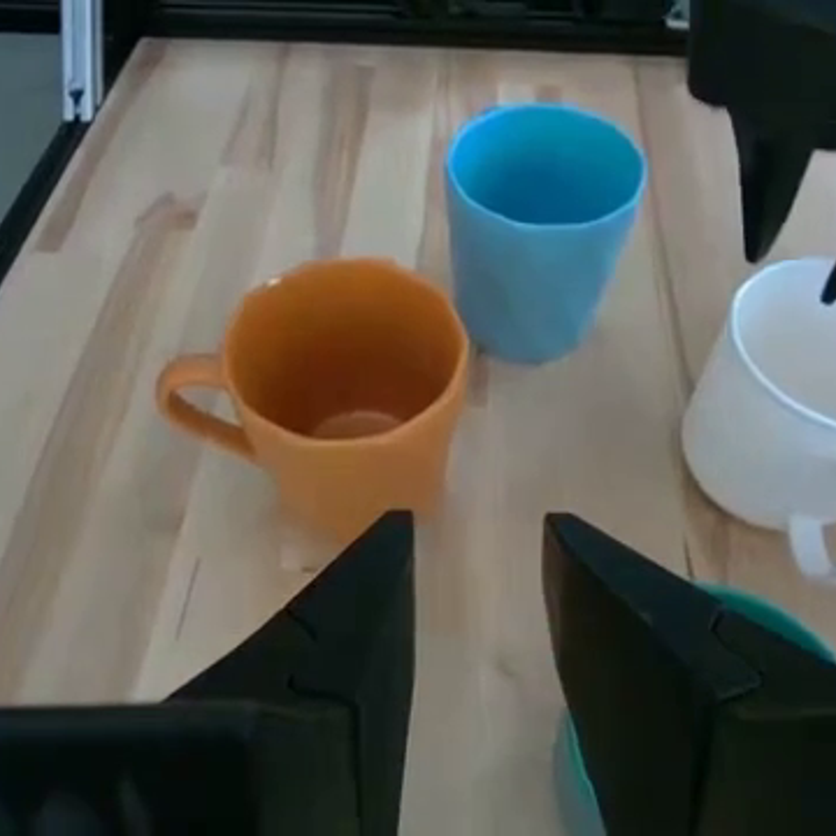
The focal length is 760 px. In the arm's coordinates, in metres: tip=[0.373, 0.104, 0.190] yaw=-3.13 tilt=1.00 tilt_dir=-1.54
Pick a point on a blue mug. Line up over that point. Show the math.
Blue mug: at (546, 166)
Spot straight below the gripper: (470, 801)
Error right in the image ~ 0.044 m
Error up in the image ~ 0.265 m
Image right, in the arm's axes = (cos(yaw), sin(yaw)) = (cos(-3.13), sin(-3.13)) = (-1.000, -0.012)
Image up, in the arm's axes = (-sin(yaw), cos(yaw)) = (0.012, -1.000)
Move = error right * image right + error up * image up = 0.044 * (-1.000, -0.012) + 0.265 * (0.012, -1.000) = (-0.041, -0.266) m
Target = tip + move = (0.373, 0.104) + (-0.041, -0.266) = (0.332, -0.162) m
Length of the move = sqrt((-0.041)**2 + (-0.266)**2) = 0.269 m
Lined up already (within 0.02 m)? 0.269 >= 0.02, so no
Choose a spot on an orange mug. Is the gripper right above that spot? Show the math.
Orange mug: at (340, 363)
Spot straight below the gripper: (470, 801)
Error right in the image ~ -0.050 m
Error up in the image ~ 0.156 m
Image right, in the arm's axes = (cos(yaw), sin(yaw)) = (cos(-3.13), sin(-3.13)) = (-1.000, -0.012)
Image up, in the arm's axes = (-sin(yaw), cos(yaw)) = (0.012, -1.000)
Move = error right * image right + error up * image up = -0.050 * (-1.000, -0.012) + 0.156 * (0.012, -1.000) = (0.052, -0.155) m
Target = tip + move = (0.373, 0.104) + (0.052, -0.155) = (0.425, -0.051) m
Length of the move = sqrt(0.052**2 + (-0.155)**2) = 0.163 m
Lined up (within 0.02 m)? 0.163 >= 0.02, so no
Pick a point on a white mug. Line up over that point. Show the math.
White mug: at (834, 382)
Spot straight below the gripper: (470, 801)
Error right in the image ~ 0.156 m
Error up in the image ~ 0.148 m
Image right, in the arm's axes = (cos(yaw), sin(yaw)) = (cos(-3.13), sin(-3.13)) = (-1.000, -0.012)
Image up, in the arm's axes = (-sin(yaw), cos(yaw)) = (0.012, -1.000)
Move = error right * image right + error up * image up = 0.156 * (-1.000, -0.012) + 0.148 * (0.012, -1.000) = (-0.154, -0.150) m
Target = tip + move = (0.373, 0.104) + (-0.154, -0.150) = (0.219, -0.046) m
Length of the move = sqrt((-0.154)**2 + (-0.150)**2) = 0.215 m
Lined up already (within 0.02 m)? 0.215 >= 0.02, so no
